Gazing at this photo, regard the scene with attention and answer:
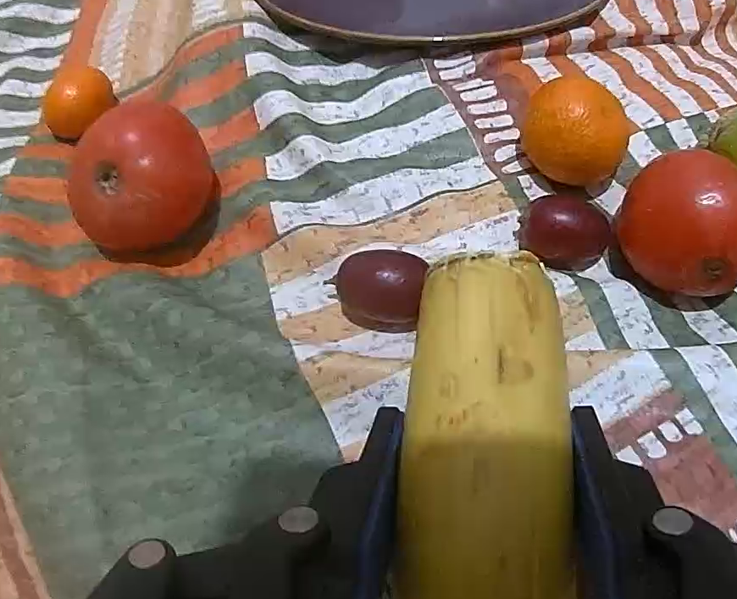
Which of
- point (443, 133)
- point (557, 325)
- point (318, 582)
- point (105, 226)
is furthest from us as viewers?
point (443, 133)

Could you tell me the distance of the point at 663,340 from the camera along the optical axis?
0.136 m

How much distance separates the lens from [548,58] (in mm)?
198

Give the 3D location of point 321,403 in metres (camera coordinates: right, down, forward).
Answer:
(-0.012, 0.026, 0.130)

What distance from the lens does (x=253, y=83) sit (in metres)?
0.185

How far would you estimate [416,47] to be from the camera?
7.74 inches

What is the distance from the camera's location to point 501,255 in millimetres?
113

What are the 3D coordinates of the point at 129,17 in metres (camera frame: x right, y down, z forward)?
(-0.145, -0.152, 0.241)

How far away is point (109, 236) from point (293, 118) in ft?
0.250

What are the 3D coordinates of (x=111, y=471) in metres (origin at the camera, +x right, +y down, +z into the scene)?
(-0.071, 0.045, 0.122)

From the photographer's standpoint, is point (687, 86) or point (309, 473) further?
point (687, 86)

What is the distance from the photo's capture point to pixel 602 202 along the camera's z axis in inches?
6.38

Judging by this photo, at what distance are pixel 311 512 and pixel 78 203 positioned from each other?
11.6 cm

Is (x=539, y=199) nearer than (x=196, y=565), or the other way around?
(x=196, y=565)

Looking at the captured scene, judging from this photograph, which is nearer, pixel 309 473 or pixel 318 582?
pixel 318 582

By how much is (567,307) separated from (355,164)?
0.084 m

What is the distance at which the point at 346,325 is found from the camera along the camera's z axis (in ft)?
0.486

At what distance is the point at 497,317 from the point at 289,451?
6.3cm

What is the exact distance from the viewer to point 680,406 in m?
0.114

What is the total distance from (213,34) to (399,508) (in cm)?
19.9

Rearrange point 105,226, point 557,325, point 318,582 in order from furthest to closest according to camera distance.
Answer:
point 105,226, point 557,325, point 318,582

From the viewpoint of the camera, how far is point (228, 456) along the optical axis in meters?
0.128

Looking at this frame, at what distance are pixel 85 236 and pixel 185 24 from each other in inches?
4.41
